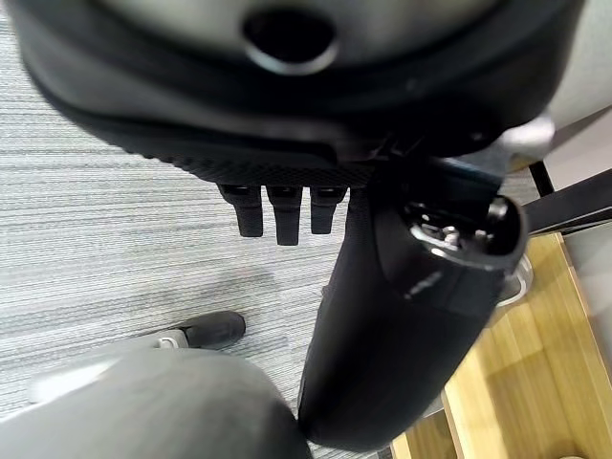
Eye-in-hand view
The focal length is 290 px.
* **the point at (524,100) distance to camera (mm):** 50
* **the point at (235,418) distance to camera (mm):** 110
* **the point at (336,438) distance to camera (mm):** 85
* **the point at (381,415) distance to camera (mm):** 74
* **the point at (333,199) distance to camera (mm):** 110
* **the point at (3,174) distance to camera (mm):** 478
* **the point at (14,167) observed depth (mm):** 485
